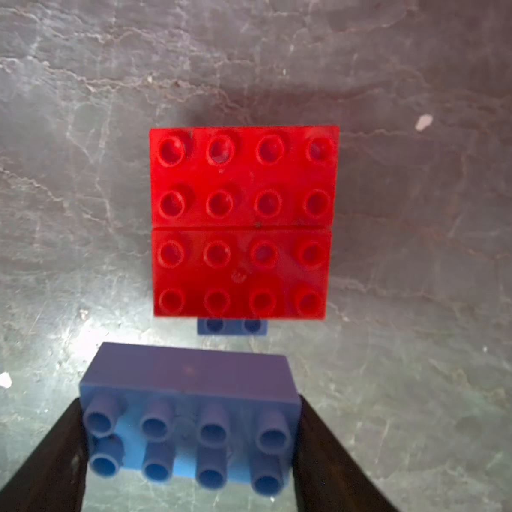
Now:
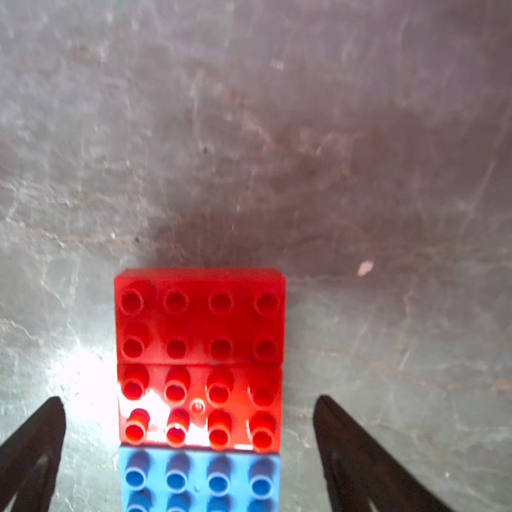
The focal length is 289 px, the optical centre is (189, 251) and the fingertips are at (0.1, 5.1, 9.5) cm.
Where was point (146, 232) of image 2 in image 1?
[187, 75]
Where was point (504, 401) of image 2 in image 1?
out of view
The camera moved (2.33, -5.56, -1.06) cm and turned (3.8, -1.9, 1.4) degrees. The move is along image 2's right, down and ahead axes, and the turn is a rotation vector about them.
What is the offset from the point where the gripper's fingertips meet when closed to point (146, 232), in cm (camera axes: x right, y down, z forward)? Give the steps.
Match in image 1: (187, 75)
Lens distortion: small
Corrected for the turn = (187, 75) rotated by (-3.8, 1.9, -1.4) degrees = (193, 100)
Shift in y = 100 - 232 = -132 px
Pixels from centre = 100 - 251 = -151 px
Depth = (focal length * move down - pixels from centre * move ahead) / shift = (289 * (-5.56) - (-151) * (-1.06)) / (-132) = (-1606.84 - 160.06) / (-132) = -1766.9 / (-132) = 13.4 cm
Right of the camera = (x - centre x) * depth / focal length = (146 - 189) * 13.4 / 289 = -2.0 cm
Down from the camera = (y - centre y) * depth / focal length = (232 - 251) * 13.4 / 289 = -0.9 cm
From the fingertips = (right, down, depth) - fingertips = (-2.0, -0.9, 13.4) - (0.1, 5.1, 9.5) = (-2.1, -6.0, 3.9) cm
Would the fingertips close on that exact spot? no
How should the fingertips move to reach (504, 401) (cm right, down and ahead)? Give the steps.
Match in image 1: out of view, so can't triangulate
Estimated depth ~ 14.3 cm
Right of the camera ~ 15.7 cm
Down from the camera ~ 7.0 cm
From the fingertips = (right, down, depth) - fingertips = (15.7, 7.0, 14.3) - (0.1, 5.1, 9.5) = (15.6, 1.9, 4.8) cm
Would the fingertips close on that exact spot? no
